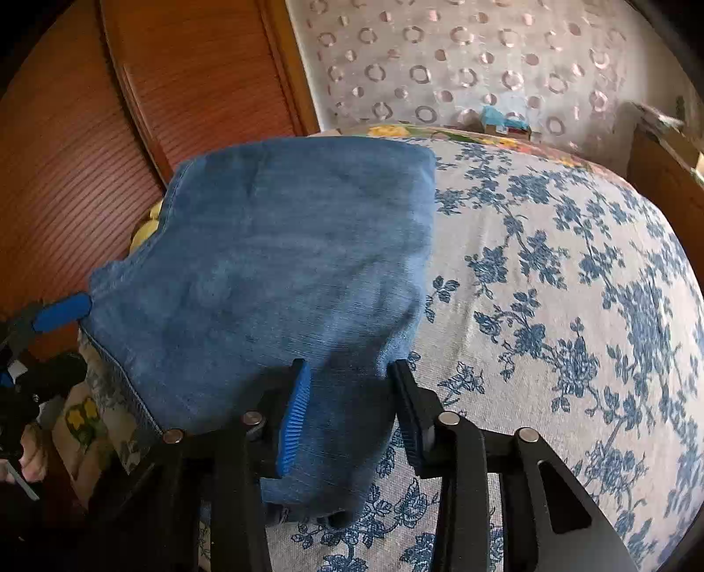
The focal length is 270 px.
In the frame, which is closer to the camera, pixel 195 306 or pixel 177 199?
pixel 195 306

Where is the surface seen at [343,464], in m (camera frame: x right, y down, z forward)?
(-0.003, 0.073, 0.108)

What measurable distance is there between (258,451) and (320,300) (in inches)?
3.80

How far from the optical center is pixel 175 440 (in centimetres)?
6.7

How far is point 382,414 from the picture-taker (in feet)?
0.385

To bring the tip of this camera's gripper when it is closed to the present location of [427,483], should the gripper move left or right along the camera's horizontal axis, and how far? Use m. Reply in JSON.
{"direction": "right", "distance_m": 0.040}

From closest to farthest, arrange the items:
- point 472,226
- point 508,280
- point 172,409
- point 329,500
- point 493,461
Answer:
point 493,461
point 329,500
point 172,409
point 508,280
point 472,226

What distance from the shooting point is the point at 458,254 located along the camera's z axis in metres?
0.214

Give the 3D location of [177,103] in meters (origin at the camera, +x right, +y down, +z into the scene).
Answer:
(-0.546, -0.624, 0.571)

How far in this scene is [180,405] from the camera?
0.409ft

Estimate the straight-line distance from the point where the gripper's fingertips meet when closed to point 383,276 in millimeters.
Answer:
63

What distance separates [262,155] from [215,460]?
0.893 feet

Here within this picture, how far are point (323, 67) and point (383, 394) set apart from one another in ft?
7.970

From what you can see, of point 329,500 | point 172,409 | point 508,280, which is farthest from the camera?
point 508,280

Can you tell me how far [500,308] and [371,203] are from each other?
123 mm

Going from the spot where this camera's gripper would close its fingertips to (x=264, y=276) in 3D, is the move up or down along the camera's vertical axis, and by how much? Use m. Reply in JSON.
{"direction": "up", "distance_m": 0.053}

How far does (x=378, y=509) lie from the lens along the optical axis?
116 millimetres

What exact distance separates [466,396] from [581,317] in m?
0.115

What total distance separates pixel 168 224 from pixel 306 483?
0.893 feet

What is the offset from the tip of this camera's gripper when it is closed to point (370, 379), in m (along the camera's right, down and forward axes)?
(0.008, 0.001, -0.002)

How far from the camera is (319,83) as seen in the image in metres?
1.752

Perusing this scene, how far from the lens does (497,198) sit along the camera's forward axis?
0.816ft

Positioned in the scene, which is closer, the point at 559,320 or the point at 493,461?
the point at 493,461

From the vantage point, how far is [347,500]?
0.099 metres

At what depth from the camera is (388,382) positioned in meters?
0.123

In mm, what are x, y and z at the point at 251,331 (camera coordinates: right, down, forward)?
(-57, 18, 151)

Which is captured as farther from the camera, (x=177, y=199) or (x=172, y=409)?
(x=177, y=199)
